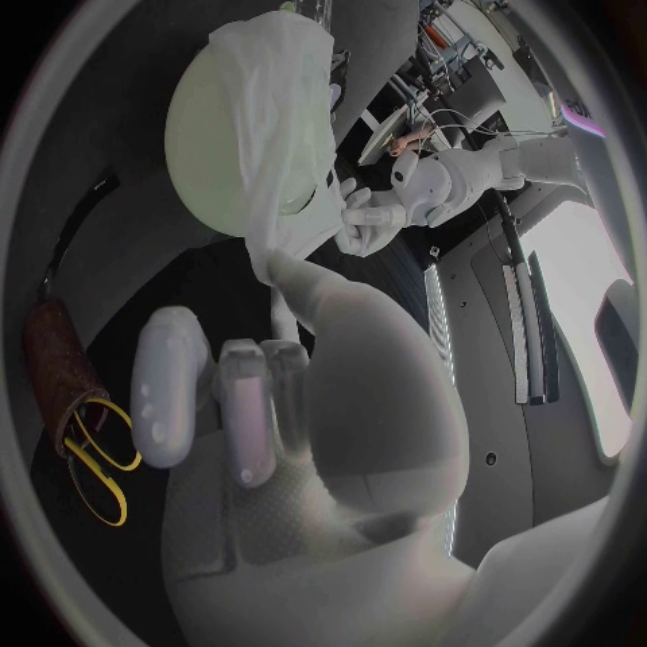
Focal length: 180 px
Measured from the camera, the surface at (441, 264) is 91.9 in away.
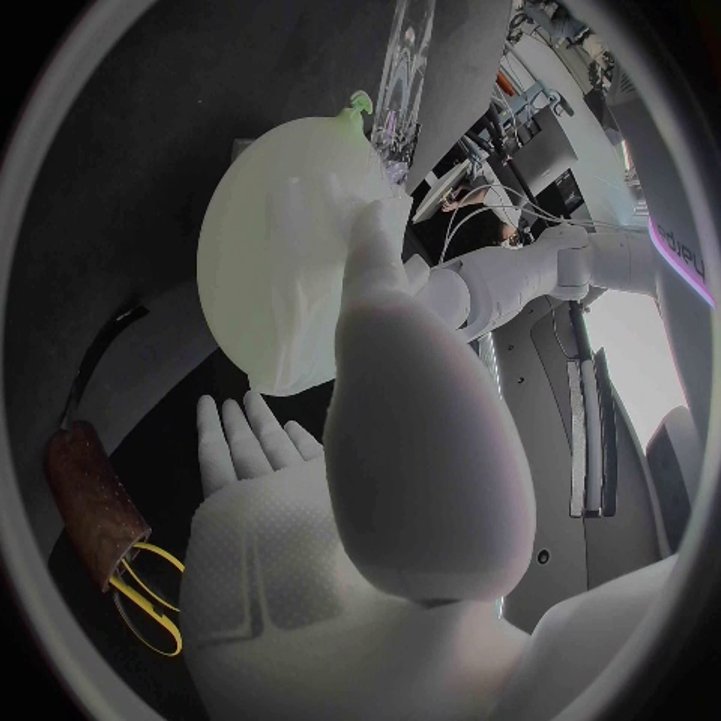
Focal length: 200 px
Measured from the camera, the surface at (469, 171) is 42.4 in away.
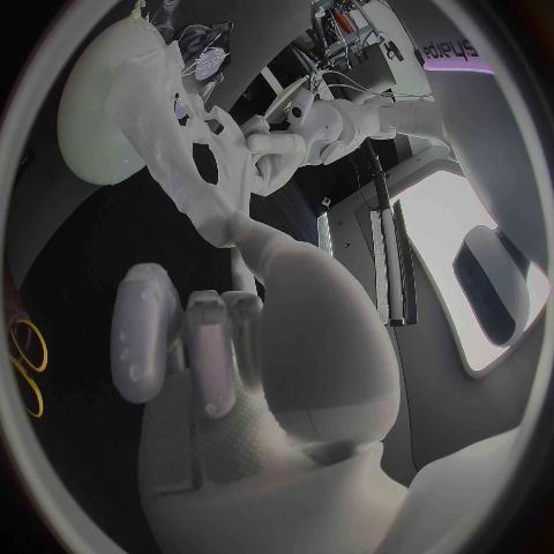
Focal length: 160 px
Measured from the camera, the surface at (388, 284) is 16.7 in away.
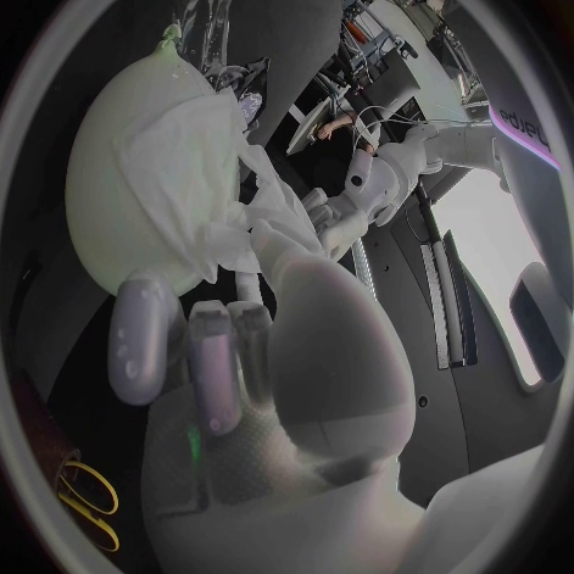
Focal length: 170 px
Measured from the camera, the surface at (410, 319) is 50.5 in away.
